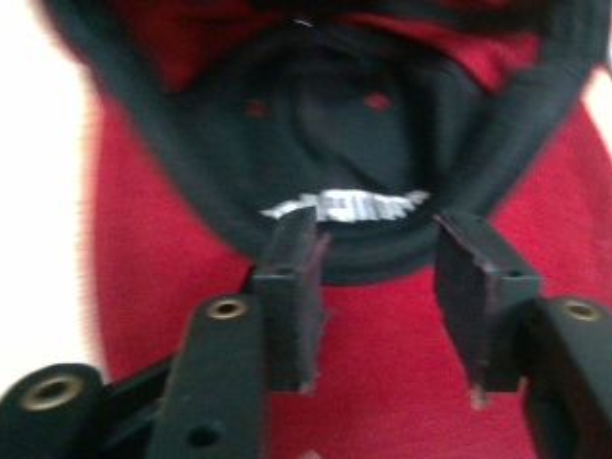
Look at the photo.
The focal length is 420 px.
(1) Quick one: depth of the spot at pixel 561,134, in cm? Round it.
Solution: around 19 cm
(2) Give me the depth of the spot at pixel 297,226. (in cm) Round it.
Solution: around 10 cm
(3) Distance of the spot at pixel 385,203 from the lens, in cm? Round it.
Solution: around 18 cm
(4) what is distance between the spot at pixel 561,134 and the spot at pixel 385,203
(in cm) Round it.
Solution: around 10 cm
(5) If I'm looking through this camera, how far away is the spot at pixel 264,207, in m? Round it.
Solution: around 0.19 m
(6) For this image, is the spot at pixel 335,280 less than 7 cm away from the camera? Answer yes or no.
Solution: no
